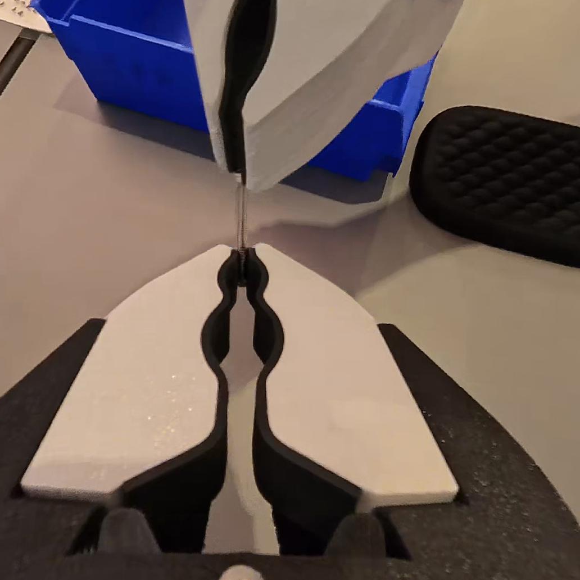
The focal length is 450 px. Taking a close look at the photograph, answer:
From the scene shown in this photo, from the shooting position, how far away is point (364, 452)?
0.236 ft

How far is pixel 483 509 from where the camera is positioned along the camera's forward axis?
66 millimetres

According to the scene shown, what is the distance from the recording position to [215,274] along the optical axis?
0.109m

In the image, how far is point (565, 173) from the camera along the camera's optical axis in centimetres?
38.8

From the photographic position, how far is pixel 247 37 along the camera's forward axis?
10.0cm

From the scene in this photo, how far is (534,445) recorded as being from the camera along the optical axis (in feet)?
1.078

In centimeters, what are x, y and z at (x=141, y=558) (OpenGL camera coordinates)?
(-1.7, -3.1, -5.2)

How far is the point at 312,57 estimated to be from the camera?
84mm

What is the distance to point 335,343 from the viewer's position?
3.65 inches

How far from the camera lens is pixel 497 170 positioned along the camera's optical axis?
0.383m

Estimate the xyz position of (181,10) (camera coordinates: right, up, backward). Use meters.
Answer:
(-0.115, 0.289, -0.449)
